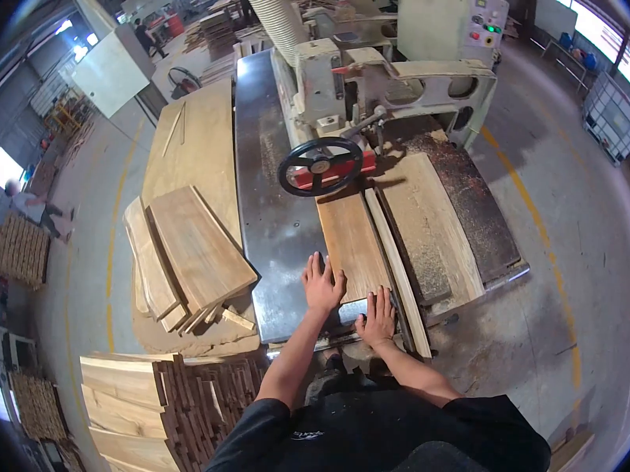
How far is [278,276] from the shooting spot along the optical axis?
71.4 centimetres

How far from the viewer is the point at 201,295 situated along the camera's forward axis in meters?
0.607

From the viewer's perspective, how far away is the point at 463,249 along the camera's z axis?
2.085 ft

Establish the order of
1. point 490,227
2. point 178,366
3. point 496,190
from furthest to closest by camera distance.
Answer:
point 496,190
point 490,227
point 178,366

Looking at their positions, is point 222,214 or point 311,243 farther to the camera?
point 222,214

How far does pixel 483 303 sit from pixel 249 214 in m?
1.511

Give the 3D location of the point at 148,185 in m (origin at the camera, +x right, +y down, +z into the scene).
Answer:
(-0.835, -0.249, 0.982)

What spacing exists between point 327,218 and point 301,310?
0.933 ft

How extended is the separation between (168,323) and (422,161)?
996 mm

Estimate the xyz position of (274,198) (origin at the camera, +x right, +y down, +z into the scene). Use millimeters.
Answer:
(-138, -130, 820)

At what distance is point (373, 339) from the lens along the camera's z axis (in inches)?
24.01

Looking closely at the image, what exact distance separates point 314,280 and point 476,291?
0.488 metres

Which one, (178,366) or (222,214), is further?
(222,214)

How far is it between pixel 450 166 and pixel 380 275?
1.614 feet

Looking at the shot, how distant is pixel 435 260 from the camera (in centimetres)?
65.9

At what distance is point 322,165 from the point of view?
603 millimetres

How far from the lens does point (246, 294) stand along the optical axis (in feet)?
2.458

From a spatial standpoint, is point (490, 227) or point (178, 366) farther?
point (490, 227)

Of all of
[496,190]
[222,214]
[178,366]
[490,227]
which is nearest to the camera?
[178,366]

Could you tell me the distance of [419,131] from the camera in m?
0.860

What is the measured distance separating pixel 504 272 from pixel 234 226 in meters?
0.949

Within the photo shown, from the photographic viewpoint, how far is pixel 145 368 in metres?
0.463

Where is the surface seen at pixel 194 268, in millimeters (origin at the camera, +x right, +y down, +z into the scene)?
(-366, 98, 662)
